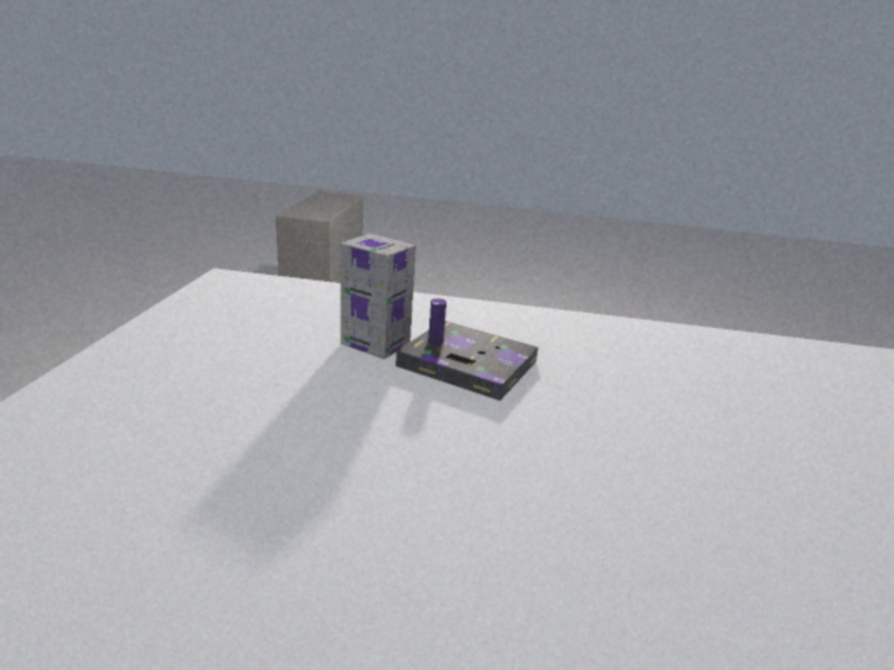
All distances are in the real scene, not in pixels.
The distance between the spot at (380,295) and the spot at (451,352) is 9 centimeters.
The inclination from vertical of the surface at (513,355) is 90°.
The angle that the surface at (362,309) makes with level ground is 90°.
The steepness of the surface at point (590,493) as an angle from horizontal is 0°.
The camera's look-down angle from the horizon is 25°.
